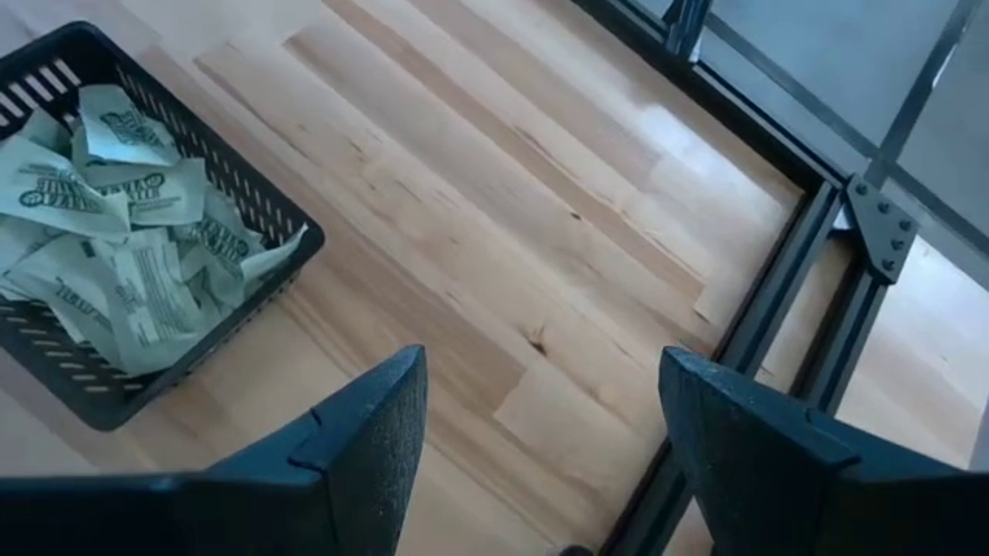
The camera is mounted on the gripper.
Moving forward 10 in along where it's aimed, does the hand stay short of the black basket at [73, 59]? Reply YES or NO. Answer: NO
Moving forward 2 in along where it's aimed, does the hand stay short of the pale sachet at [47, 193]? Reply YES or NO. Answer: YES
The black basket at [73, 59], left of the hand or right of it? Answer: left
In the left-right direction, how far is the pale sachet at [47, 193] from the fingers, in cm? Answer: 20.9 left
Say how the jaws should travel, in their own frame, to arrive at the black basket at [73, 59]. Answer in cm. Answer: 21.3 left, 7.0 up, 15.8 forward
